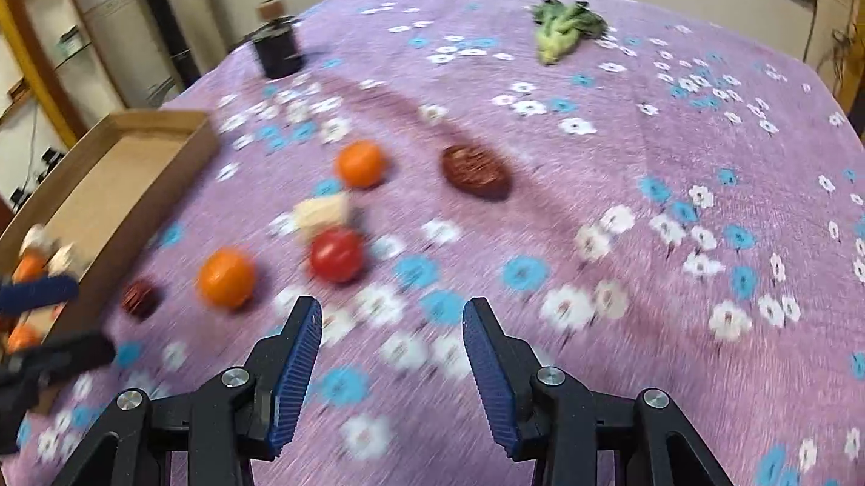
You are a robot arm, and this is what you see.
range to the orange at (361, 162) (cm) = 23.5
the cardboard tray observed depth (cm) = 31.6
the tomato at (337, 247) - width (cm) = 2.8
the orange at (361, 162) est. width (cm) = 3.2
